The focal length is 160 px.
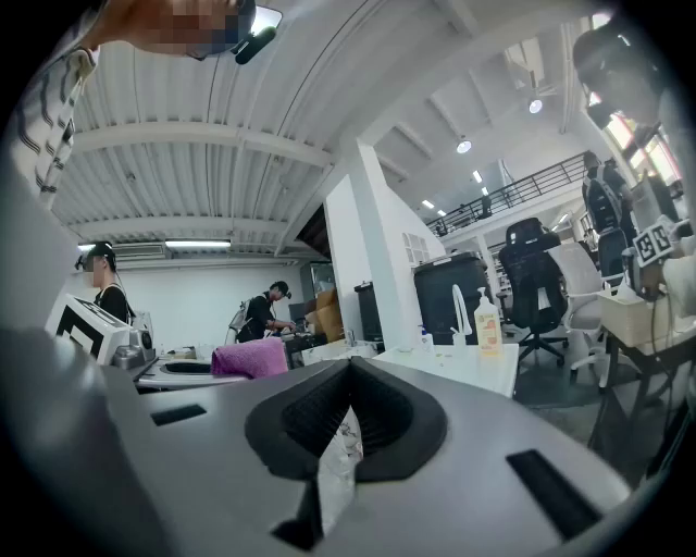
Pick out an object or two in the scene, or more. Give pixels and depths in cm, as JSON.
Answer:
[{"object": "cloth", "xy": [247, 359], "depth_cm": 12.8}]

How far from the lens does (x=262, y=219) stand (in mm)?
2860

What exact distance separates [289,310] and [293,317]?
7.46 inches

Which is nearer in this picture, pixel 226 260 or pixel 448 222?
pixel 226 260

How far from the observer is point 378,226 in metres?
1.190

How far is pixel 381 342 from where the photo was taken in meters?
1.607

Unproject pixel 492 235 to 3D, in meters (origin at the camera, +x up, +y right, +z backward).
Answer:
(1.391, 4.799, -4.371)

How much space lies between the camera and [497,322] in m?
0.520

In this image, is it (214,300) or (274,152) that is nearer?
(274,152)

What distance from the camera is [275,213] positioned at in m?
2.803

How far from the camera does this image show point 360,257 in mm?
2271

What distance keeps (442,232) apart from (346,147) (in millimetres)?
5910

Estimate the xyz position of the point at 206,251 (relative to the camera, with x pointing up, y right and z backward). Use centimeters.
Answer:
(61.3, -345.2, -322.8)

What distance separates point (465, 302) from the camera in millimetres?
1017

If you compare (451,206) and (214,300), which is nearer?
(214,300)

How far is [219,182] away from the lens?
67.17 inches

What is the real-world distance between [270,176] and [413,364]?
8.511 feet

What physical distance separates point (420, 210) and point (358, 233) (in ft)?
16.293
